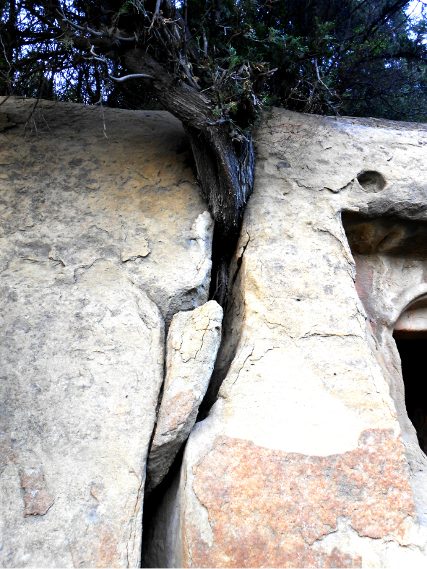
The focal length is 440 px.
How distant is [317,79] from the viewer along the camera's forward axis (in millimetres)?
2895

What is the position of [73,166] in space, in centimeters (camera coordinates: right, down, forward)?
(-79, -67, 247)

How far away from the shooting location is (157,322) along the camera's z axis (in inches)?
79.3

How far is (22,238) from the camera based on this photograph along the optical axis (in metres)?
2.14

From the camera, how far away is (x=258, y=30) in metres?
2.86

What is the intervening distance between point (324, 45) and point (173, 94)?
4.00 feet

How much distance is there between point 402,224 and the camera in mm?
2674

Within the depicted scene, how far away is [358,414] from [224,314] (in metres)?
0.86

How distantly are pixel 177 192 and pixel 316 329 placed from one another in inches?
42.5

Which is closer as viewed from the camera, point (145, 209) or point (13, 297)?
point (13, 297)

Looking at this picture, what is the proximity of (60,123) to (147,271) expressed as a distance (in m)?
1.23

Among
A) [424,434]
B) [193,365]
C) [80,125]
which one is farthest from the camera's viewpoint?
[424,434]

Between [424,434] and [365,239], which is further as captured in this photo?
[424,434]

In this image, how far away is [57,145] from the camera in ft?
8.34

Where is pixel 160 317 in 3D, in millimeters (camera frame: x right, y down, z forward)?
(-247, 154, 2031)

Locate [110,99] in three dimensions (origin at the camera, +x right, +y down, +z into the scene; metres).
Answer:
(-0.89, -1.60, 3.78)

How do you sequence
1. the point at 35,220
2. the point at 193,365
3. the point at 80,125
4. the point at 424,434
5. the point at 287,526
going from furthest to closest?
the point at 424,434, the point at 80,125, the point at 35,220, the point at 193,365, the point at 287,526

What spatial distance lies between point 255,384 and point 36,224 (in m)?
1.34

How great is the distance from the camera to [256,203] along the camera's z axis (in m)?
2.47

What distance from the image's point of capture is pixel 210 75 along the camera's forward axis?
229 cm

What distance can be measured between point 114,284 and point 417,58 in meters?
3.45

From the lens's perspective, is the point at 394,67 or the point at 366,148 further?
the point at 394,67

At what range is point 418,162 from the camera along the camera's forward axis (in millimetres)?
2748
